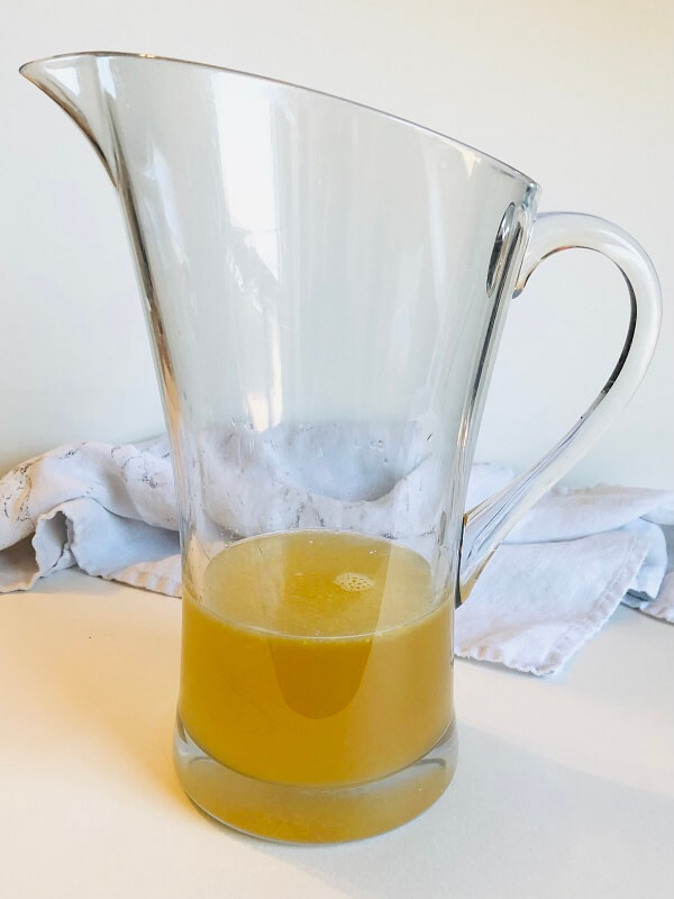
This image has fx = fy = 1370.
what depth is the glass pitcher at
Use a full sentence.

From where the picture was taken, the glass pitcher is about 47.2 cm away.

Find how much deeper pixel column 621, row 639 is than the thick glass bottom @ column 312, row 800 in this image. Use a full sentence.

The camera's distance to pixel column 621, row 639 is greater than its distance to the thick glass bottom @ column 312, row 800 by 17.7 cm.

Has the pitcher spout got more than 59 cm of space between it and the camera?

No.

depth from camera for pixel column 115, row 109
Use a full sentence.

The distance from the camera to pixel column 115, row 109 comes out to 42.5 cm.

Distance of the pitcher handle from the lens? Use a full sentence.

From where the picture was taken, the pitcher handle is about 48.8 cm away.

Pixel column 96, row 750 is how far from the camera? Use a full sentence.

Pixel column 96, row 750 has a depth from the camera of 50.6 cm.

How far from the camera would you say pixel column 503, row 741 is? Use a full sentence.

The distance from the camera to pixel column 503, row 741 is 52.8 cm.

